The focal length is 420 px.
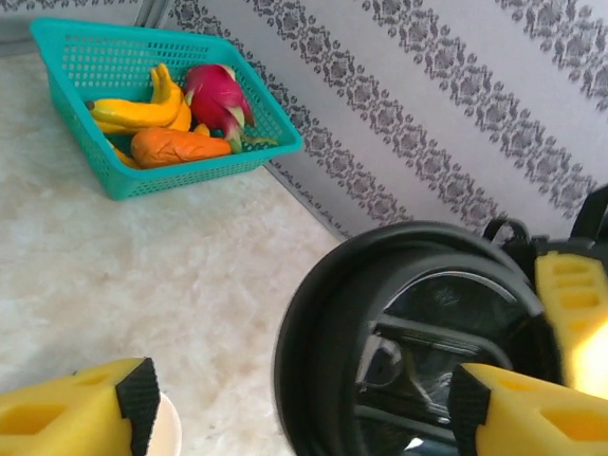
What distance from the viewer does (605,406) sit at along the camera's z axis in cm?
7.1

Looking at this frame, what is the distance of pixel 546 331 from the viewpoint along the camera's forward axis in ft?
0.387

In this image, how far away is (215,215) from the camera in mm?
658

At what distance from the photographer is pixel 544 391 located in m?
0.076

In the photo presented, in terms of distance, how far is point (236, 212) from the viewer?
68.9 cm

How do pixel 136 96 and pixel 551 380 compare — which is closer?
pixel 551 380

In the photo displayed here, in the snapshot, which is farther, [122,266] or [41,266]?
[122,266]

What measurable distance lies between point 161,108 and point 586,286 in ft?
1.981

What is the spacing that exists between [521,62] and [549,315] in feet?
2.008

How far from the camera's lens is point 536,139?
2.143 ft

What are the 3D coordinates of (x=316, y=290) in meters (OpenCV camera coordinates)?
(0.004, 0.018, 0.118)

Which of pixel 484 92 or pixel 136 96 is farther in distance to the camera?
pixel 136 96

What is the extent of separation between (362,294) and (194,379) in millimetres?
443

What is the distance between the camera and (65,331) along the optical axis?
441mm

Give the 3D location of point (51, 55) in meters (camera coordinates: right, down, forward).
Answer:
(-0.307, -0.209, 0.498)

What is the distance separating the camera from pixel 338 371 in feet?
0.333

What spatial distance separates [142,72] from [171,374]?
1.576 feet
